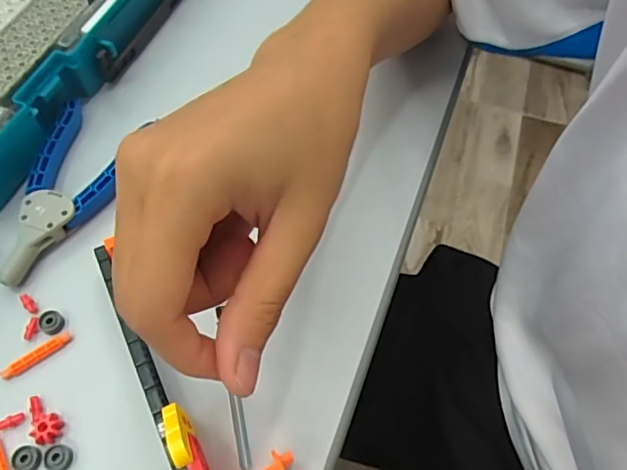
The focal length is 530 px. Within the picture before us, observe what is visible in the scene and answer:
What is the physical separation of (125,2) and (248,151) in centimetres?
27.5

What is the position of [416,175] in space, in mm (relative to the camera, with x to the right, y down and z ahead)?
(68, -40, 349)

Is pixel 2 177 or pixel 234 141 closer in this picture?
pixel 234 141

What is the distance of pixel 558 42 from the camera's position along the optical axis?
1.015ft

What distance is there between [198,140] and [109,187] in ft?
0.61

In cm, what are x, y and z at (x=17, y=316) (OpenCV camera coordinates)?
(-16.3, 4.5, 29.2)

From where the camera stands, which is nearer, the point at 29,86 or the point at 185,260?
the point at 185,260

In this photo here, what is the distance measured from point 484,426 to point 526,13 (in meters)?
0.31

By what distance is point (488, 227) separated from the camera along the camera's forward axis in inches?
41.94

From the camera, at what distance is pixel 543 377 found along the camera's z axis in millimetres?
356

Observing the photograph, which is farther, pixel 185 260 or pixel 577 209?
pixel 577 209

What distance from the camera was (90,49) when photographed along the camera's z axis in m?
0.35

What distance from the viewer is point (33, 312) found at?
293 mm

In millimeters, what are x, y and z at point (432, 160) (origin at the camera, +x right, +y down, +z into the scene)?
(81, -50, 359)

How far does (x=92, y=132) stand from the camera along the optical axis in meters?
0.36

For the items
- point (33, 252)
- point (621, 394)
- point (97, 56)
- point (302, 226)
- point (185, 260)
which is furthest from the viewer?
point (97, 56)

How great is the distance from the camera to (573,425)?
0.32 metres

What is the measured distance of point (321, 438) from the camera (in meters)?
0.27

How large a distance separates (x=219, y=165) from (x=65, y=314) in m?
0.19

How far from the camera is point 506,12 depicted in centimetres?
30.9

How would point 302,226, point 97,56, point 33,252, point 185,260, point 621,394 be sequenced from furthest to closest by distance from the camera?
point 97,56 → point 33,252 → point 621,394 → point 302,226 → point 185,260

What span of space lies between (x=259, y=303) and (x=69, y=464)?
157 millimetres

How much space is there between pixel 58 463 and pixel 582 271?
0.28 m
